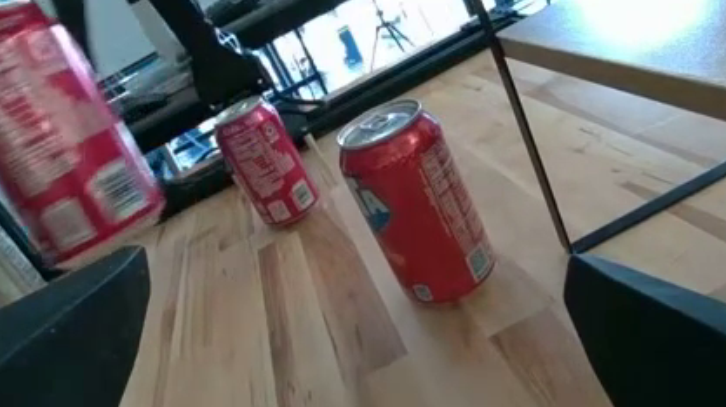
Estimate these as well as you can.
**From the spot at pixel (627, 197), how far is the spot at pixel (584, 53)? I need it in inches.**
7.4

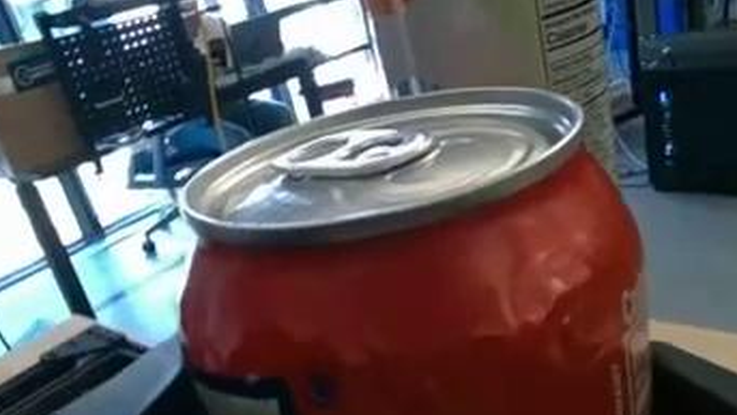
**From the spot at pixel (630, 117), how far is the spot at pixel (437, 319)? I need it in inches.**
142.7

